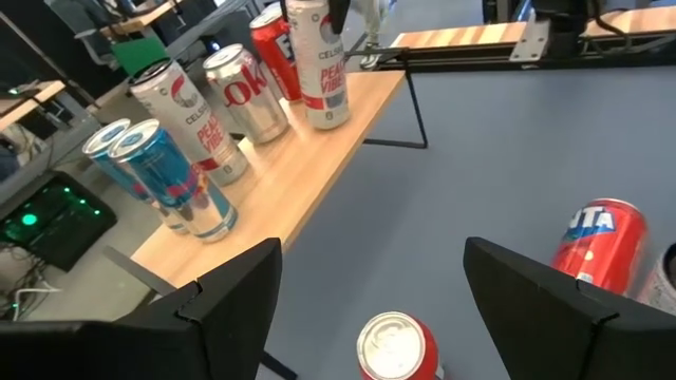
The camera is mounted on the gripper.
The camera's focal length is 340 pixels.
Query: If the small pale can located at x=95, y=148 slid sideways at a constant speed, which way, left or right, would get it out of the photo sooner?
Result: left
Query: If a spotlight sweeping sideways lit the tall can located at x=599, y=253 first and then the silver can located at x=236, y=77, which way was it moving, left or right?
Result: left
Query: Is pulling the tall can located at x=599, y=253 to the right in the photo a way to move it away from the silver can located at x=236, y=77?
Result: yes
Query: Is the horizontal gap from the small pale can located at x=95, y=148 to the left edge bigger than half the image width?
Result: no
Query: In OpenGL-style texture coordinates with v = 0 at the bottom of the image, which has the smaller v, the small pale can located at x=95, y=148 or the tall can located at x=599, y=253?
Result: the tall can
